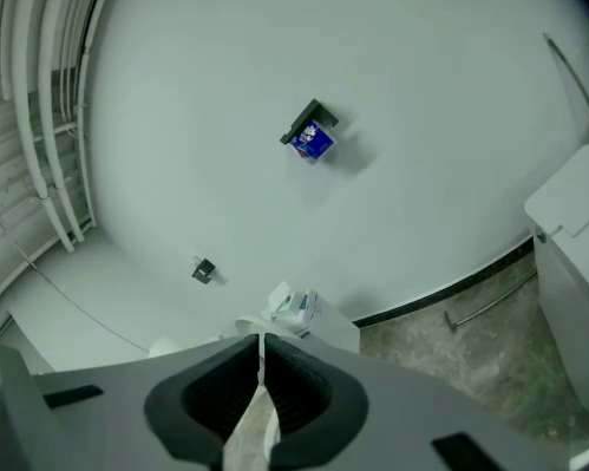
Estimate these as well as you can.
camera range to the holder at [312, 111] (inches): 19
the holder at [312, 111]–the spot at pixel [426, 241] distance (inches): 27
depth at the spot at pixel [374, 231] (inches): 30
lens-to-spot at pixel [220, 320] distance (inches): 70
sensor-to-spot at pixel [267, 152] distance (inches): 27
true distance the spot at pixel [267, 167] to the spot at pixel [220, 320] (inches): 71
